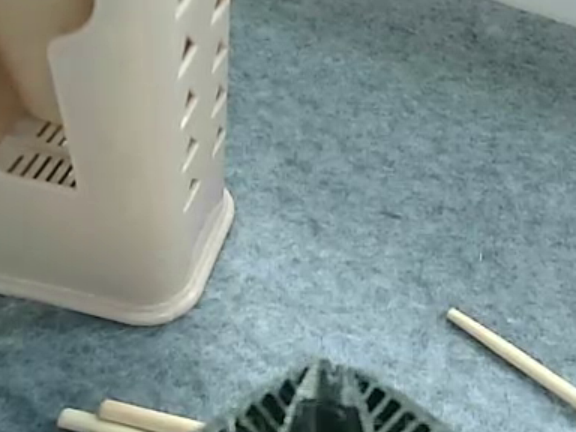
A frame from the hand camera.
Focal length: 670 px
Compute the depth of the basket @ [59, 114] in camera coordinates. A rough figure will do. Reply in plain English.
I'd say 19 cm.

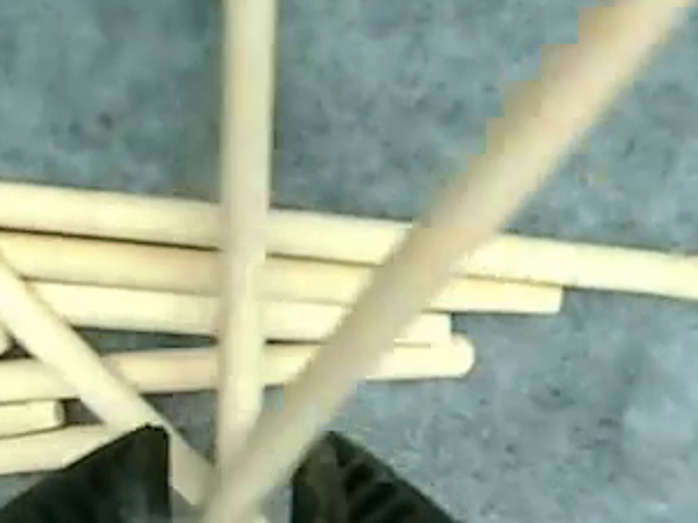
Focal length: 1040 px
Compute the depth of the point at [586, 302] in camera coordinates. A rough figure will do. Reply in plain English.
I'd say 14 cm.

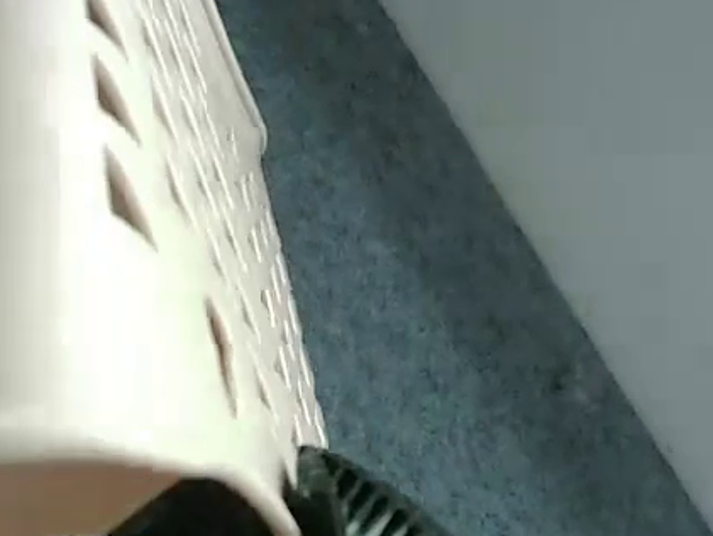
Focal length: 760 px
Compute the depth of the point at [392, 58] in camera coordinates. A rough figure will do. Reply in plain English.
I'd say 43 cm.

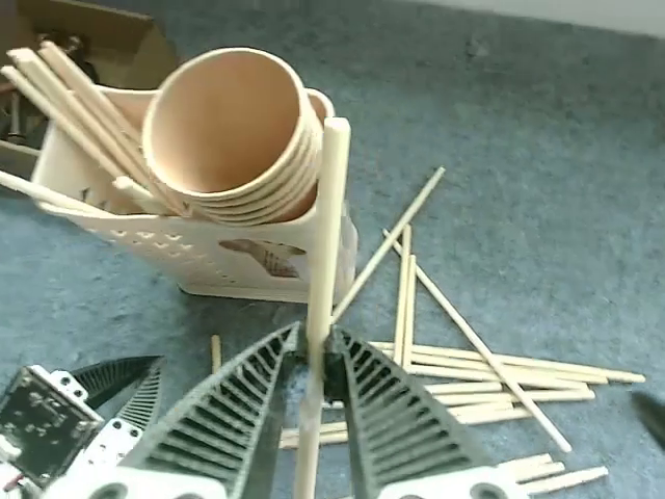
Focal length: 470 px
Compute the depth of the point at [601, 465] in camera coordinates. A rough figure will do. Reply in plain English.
I'd say 30 cm.

